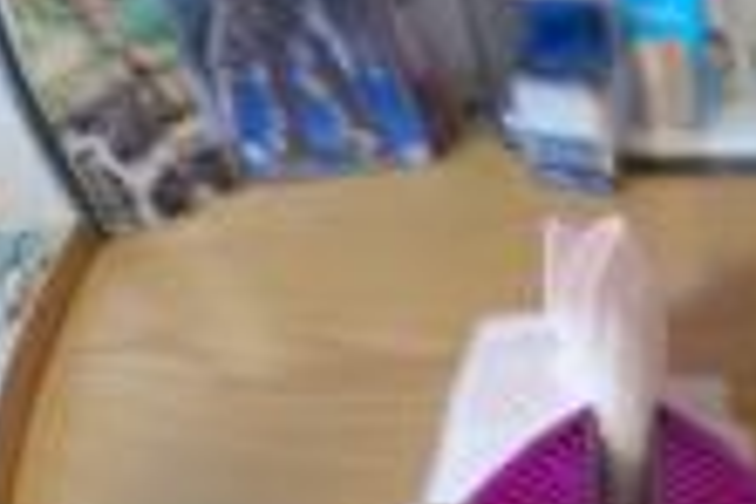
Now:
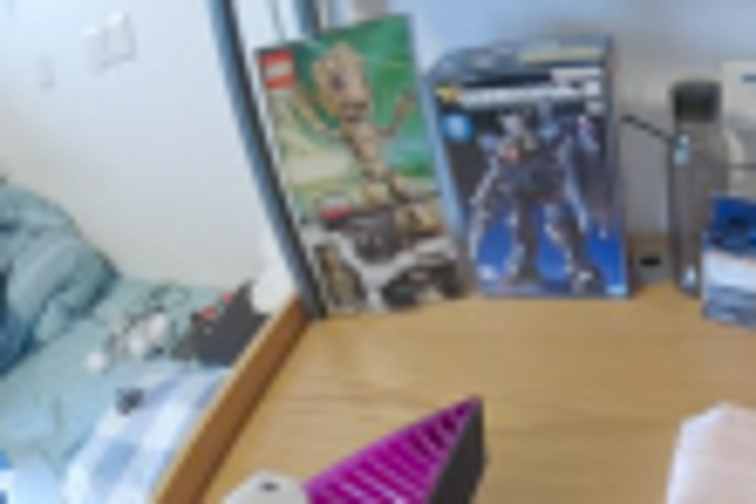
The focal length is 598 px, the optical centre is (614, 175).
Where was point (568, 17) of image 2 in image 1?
out of view
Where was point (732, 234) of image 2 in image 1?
[549, 54]
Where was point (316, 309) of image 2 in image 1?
[98, 233]
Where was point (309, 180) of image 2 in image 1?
[53, 76]
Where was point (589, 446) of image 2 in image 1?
[361, 402]
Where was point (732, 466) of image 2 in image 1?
hidden
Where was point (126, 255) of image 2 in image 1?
out of view
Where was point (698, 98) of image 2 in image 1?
out of view
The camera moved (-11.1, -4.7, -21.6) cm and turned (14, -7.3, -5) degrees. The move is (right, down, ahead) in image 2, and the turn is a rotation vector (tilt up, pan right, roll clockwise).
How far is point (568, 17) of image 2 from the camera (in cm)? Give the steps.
Match in image 1: out of view, so can't triangulate
Depth ≈ 75.0 cm
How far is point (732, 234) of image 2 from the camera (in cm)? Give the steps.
Match in image 1: (549, 54)
Lens distortion: small
Without the rotation = (549, 54) rotated by (-14, 7.3, 5) degrees = (630, 200)
Parallax in x = 630 − 732 = -102 px
Pixels from centre = 630 − 614 = 16 px
Depth = (focal length × move right − pixels from centre × move ahead) / parallax = (598 × (-11.1) − 16 × (-21.6)) / (-102) = (-6637.8 − (-345.6)) / (-102) = -6292.2 / (-102) = 61.7 cm
